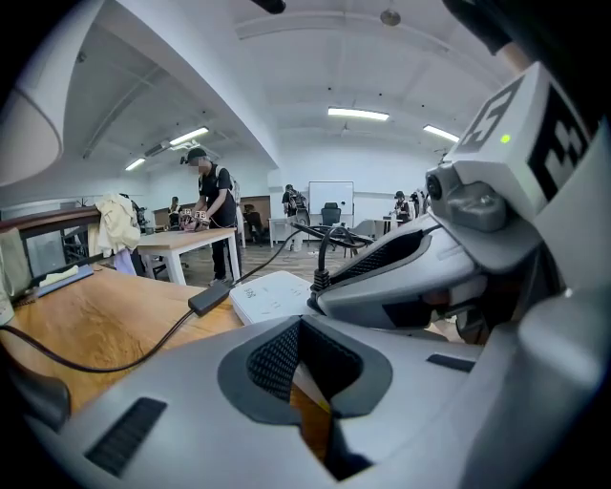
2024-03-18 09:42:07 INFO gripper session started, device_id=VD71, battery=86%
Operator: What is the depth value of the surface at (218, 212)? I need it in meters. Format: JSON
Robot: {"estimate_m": 1.41}
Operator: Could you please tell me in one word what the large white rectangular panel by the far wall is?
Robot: Whiteboard
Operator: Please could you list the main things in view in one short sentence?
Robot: In view are a grey gripper, wooden-topped tables, black cables, a white box-like device, a cream cloth, several people, a whiteboard and ceiling lights.
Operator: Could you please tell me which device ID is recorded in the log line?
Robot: The recorded device ID is VD71.
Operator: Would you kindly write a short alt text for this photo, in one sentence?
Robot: A fisheye view past a grey gripper shows people working at tables in a bright white room.
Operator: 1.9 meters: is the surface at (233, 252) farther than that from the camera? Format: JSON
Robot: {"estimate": false}
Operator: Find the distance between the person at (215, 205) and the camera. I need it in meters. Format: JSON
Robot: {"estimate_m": 1.32}
